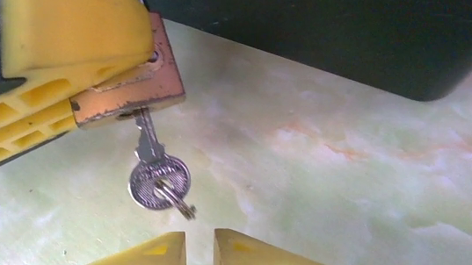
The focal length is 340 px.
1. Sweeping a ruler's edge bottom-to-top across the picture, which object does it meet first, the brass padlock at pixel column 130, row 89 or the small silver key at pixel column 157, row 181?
the small silver key
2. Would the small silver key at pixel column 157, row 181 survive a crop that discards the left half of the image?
no
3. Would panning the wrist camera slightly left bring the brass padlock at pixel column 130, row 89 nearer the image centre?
yes
